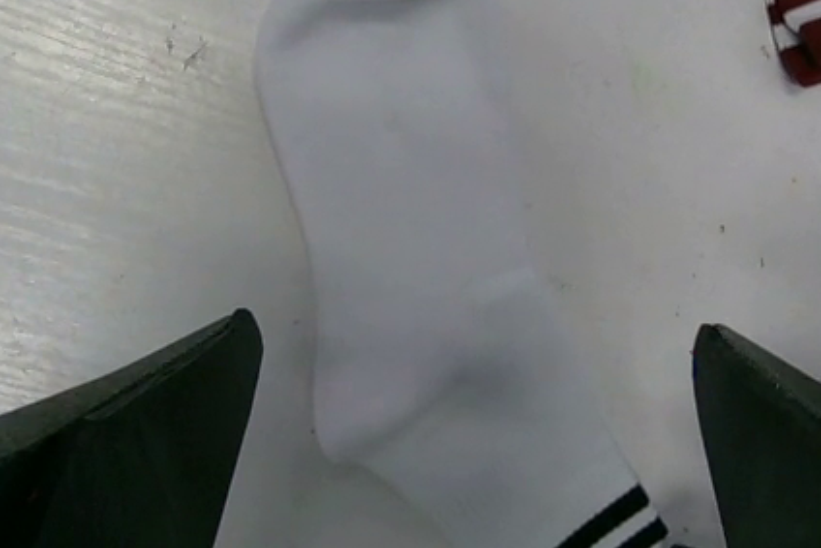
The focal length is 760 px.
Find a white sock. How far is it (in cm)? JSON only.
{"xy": [454, 388], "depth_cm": 26.9}
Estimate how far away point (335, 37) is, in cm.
24.3
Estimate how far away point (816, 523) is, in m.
0.09
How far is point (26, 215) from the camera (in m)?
0.21
